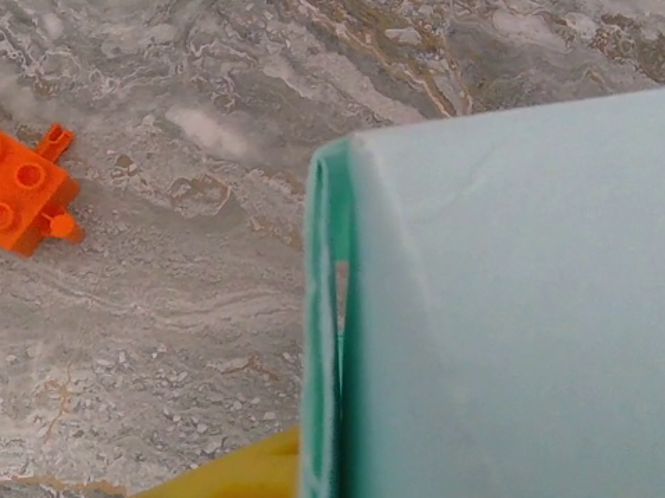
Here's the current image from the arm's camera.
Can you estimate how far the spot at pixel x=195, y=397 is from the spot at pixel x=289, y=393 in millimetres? I'd say 35 millimeters.
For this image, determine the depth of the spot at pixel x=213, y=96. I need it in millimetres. Maybe 218 millimeters.
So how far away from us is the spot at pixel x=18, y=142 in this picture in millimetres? The spot at pixel x=18, y=142 sits about 200 millimeters away.
